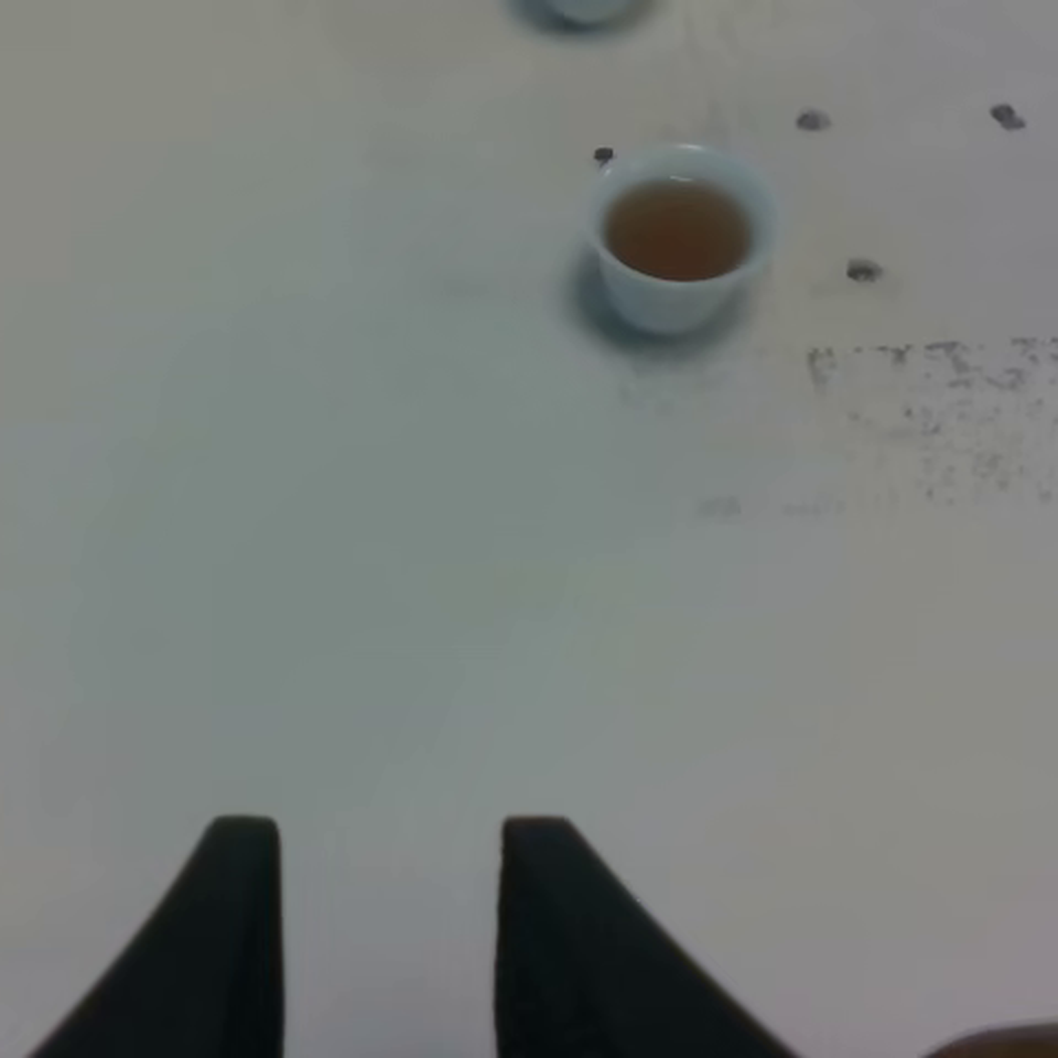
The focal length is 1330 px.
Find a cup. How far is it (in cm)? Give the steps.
Location: (657, 307)
Edge pixels: (683, 146), (683, 331)
Size in pixels = 331 - 146 = 185 px
Actual size: about 5.7 cm
Distance from the camera = focal length * actual size / size in pixels = 1330 * 5.7 / 185 = 41.0 cm
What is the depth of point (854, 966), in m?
0.322
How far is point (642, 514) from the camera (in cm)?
39.0
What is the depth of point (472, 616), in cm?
37.5
